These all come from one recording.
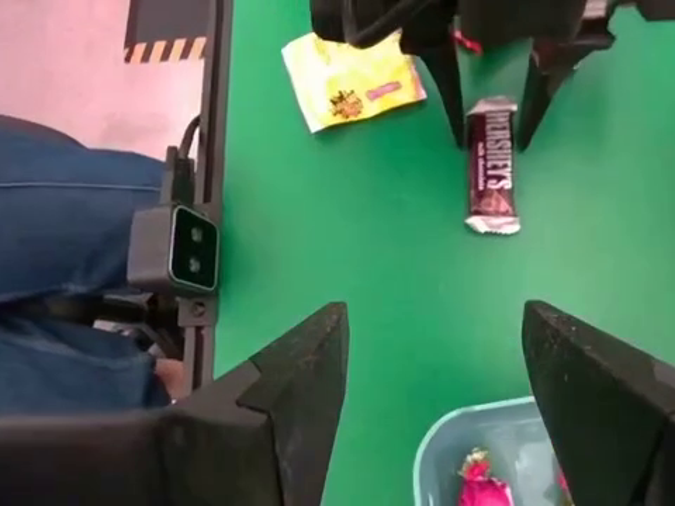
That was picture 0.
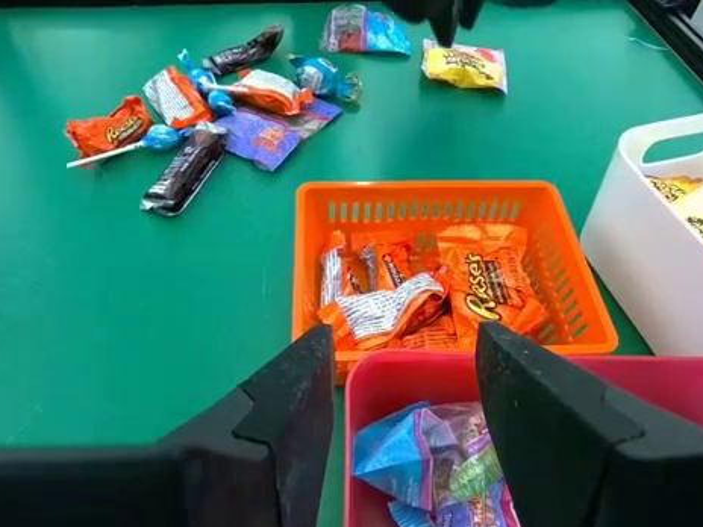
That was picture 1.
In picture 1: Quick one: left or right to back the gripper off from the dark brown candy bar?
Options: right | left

right

